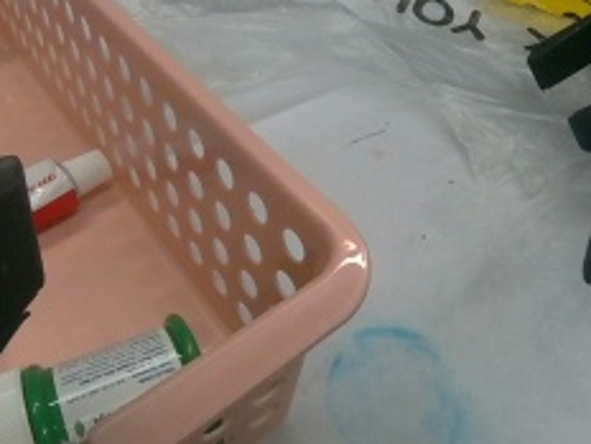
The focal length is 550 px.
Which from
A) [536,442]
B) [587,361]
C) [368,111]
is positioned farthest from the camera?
[368,111]

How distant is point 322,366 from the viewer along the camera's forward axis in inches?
7.56

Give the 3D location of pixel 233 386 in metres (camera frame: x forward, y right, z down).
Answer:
(0.096, -0.011, 0.028)

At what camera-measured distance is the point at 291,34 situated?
1.089ft

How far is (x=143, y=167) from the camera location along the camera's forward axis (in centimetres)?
19.9

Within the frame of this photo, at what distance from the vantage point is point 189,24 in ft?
1.094

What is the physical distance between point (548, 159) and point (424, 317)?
0.121 m

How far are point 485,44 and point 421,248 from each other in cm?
17.7

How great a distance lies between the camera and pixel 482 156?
272 millimetres

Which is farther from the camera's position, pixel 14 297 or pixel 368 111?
pixel 368 111

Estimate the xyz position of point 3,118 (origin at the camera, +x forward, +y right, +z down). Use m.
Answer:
(0.259, -0.139, -0.049)

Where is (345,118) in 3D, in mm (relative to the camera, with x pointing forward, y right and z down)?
(284, 25, -53)

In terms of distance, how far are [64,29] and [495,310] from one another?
0.199 m

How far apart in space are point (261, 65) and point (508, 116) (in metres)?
0.137

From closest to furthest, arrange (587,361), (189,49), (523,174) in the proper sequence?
(587,361) → (523,174) → (189,49)

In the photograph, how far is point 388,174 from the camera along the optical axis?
0.259 metres

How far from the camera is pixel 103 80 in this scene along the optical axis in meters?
0.199

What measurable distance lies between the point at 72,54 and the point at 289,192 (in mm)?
137

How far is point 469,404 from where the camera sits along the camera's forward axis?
187 millimetres

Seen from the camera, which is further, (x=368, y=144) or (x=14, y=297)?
(x=368, y=144)

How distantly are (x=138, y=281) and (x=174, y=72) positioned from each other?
0.276 feet

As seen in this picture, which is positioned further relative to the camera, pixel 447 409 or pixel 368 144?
pixel 368 144

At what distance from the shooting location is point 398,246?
23.1 centimetres
